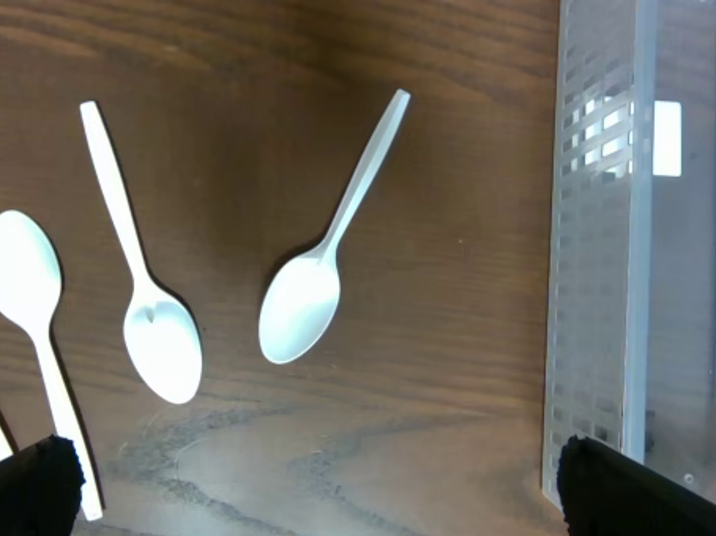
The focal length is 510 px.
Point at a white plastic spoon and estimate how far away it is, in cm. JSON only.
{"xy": [161, 333], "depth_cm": 27.6}
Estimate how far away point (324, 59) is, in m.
0.29
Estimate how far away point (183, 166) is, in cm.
28.2
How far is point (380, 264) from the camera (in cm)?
29.0
